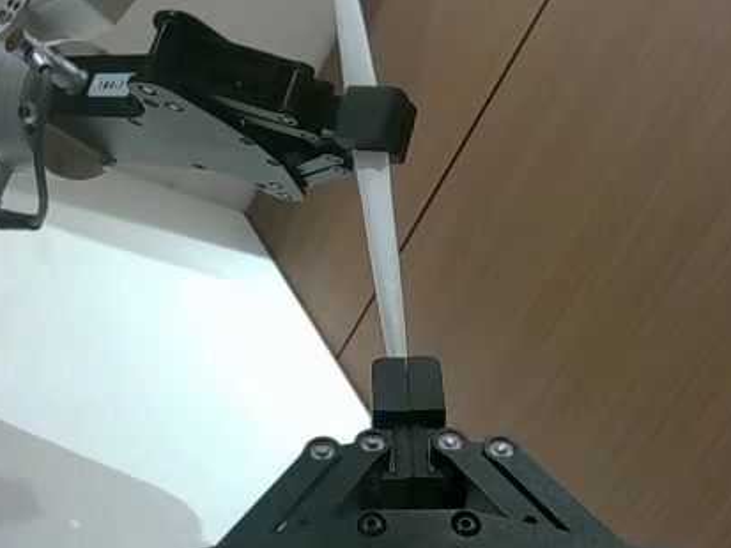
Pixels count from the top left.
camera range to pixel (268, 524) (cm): 14
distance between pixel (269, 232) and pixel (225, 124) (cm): 70
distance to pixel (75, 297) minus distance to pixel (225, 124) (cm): 37
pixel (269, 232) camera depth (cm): 91
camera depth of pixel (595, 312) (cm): 52
